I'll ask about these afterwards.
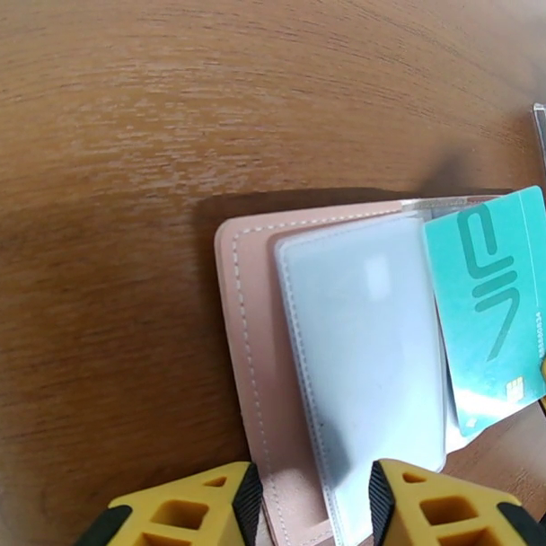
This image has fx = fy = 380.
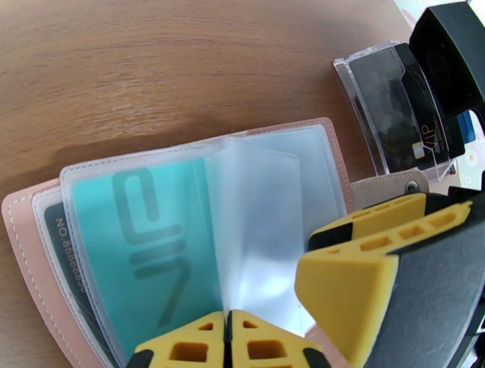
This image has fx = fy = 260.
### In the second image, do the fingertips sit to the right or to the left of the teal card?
right

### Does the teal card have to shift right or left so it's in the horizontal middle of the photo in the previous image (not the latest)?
left

